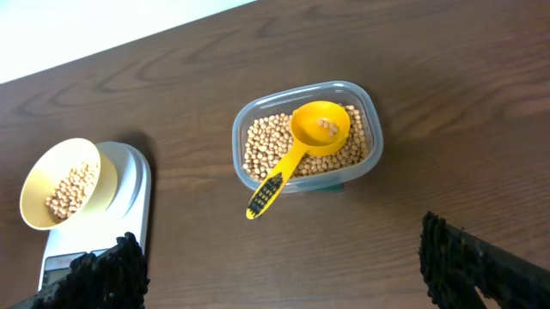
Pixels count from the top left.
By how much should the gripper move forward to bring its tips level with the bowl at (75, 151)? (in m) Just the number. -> 0.270
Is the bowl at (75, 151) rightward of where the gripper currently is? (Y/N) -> N
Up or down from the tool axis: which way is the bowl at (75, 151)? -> down
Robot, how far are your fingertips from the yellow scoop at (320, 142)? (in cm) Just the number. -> 23.5
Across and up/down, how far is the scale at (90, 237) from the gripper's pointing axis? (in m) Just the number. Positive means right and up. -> (-0.246, -0.186)
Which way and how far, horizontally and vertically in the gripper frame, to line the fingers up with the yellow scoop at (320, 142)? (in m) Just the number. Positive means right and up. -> (0.053, -0.050)
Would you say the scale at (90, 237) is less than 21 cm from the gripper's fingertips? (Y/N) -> N
